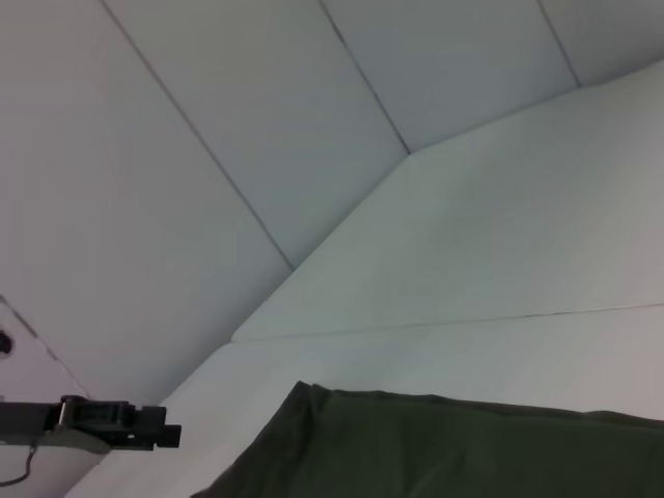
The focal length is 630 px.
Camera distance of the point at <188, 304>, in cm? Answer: Maybe 106.9 cm.
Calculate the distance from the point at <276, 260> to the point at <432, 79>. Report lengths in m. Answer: Roughly 0.453 m.
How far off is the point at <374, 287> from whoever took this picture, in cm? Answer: 85.5 cm from the camera.
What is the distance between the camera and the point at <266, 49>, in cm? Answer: It's about 116.7 cm away.
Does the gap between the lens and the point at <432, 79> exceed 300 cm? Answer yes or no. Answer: no
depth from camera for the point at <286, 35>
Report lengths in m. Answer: 1.194 m or so.
